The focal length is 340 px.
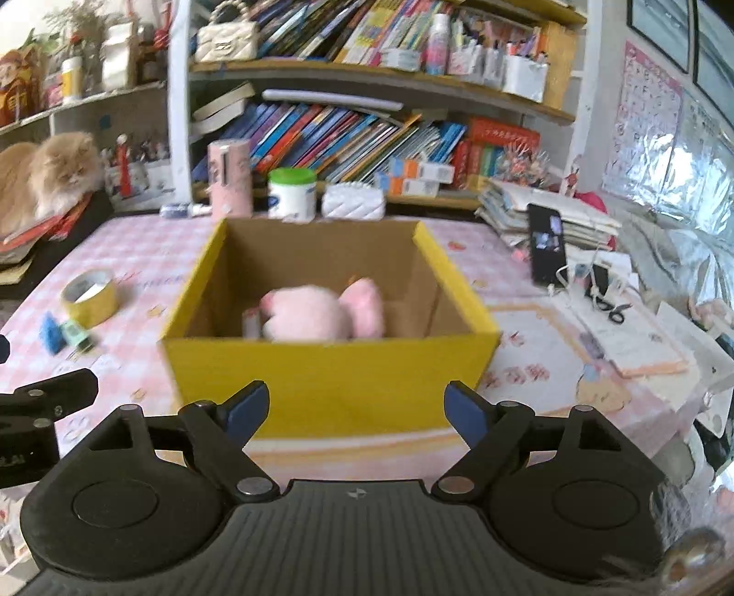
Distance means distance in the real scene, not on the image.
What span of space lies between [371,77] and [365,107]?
0.253ft

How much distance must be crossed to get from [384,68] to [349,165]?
0.826ft

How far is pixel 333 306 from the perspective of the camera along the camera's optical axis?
32.0cm

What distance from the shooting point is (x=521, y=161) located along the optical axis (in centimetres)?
75.0

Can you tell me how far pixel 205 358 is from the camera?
0.697 feet

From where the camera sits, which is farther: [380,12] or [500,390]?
[380,12]

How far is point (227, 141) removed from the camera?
57.9 cm

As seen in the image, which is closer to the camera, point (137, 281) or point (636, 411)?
point (636, 411)

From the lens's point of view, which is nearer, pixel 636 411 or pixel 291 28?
pixel 636 411

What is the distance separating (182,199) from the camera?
0.67 m

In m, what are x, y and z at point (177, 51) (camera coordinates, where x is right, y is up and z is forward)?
(-0.354, 0.508, 0.479)

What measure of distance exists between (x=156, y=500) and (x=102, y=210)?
2.805 feet

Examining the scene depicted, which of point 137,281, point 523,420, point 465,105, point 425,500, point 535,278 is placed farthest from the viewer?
point 465,105

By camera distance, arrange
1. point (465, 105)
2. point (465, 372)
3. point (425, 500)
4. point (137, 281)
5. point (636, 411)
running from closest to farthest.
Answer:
point (425, 500) → point (465, 372) → point (636, 411) → point (137, 281) → point (465, 105)

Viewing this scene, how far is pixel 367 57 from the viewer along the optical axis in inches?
24.26

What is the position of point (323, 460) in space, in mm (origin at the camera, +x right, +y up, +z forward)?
(-26, -132, 269)

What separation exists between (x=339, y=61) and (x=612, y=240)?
0.72 meters

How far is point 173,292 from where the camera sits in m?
0.44

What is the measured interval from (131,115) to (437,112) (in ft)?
2.93

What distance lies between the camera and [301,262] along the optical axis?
416 millimetres

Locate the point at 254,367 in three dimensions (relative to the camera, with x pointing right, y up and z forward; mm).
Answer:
(-67, -42, 221)

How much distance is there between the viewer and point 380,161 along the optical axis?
2.499 feet

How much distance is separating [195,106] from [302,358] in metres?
0.70
